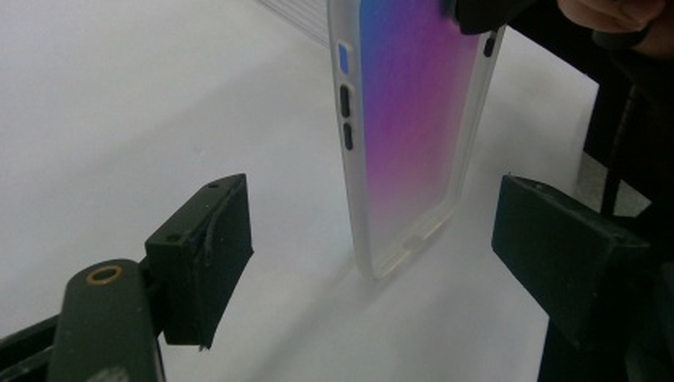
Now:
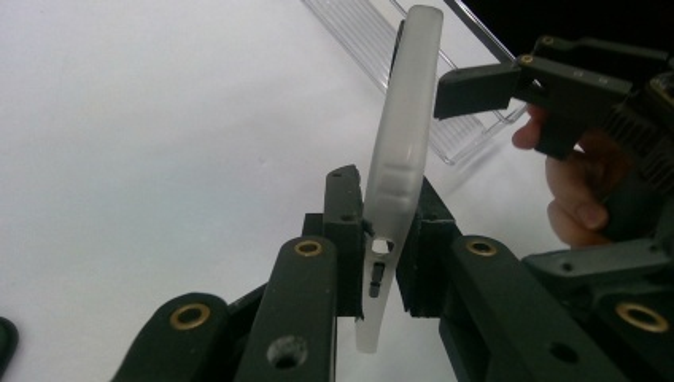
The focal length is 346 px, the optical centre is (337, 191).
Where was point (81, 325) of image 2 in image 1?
out of view
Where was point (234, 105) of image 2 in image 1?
[150, 97]
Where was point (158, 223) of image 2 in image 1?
[83, 252]
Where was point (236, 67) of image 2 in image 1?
[142, 55]
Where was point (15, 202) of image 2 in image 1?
out of view
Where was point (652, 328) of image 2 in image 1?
on the gripper
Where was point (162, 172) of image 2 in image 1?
[77, 192]
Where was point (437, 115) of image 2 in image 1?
moved
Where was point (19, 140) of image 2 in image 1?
out of view
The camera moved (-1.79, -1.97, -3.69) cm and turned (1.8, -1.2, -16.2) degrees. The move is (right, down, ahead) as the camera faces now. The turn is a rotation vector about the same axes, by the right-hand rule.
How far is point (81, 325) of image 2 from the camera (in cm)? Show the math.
Match in image 1: out of view, so can't triangulate
Estimated depth ~ 17.3 cm
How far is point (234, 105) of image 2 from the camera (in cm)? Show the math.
Match in image 1: (150, 97)
Lens distortion: small
Without the rotation = (150, 97) rotated by (-1.8, 1.2, 16.2) degrees = (192, 63)
Parallax in x = 192 - 234 = -42 px
Pixels from centre = 192 - 337 = -145 px
Depth = (focal length * move right - pixels from centre * move ahead) / parallax = (346 * (-1.79) - (-145) * (-3.69)) / (-42) = (-619.34 - 535.05) / (-42) = -1154.39 / (-42) = 27.5 cm
